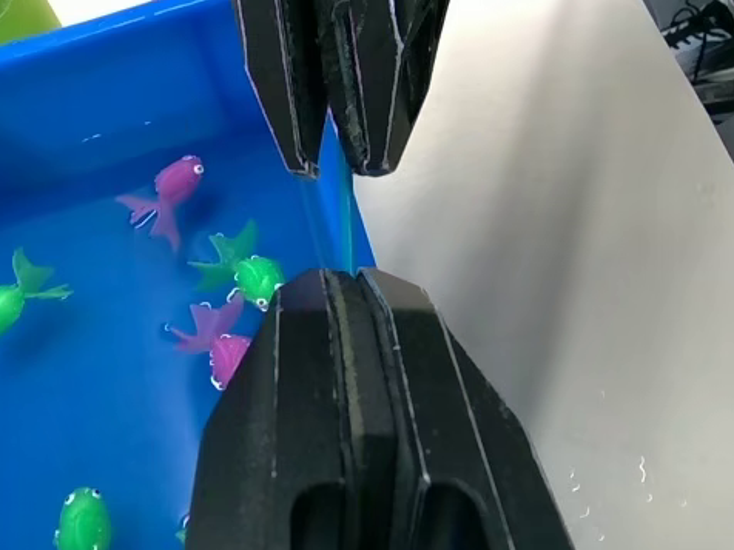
As far as I can tell, the toy fish seen at (13, 307) is 218 millimeters from the camera.
Ranking the point at (588, 76) and the point at (367, 164) by depth, the farther comes out as the point at (588, 76).
The point at (717, 156) lies at roughly 284 millimeters from the camera.
The range from the camera to the point at (575, 16) is 334 millimeters.
The distance from the point at (717, 156) to the point at (588, 76) is 74 millimeters.
